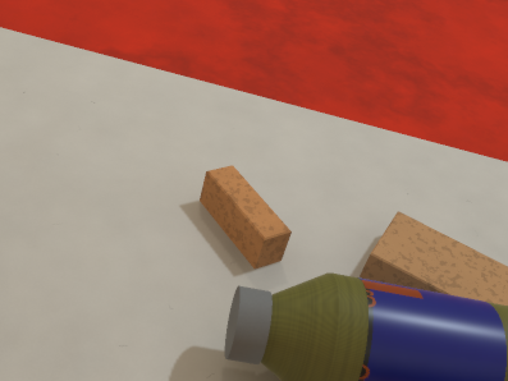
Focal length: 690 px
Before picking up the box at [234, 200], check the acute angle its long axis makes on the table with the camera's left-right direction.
Approx. 56°
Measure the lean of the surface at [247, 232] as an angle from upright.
Approx. 1°
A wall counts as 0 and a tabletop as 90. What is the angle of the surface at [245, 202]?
Approx. 89°
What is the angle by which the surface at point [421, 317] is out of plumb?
Approx. 82°
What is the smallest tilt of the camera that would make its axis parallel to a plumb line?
Approx. 52°
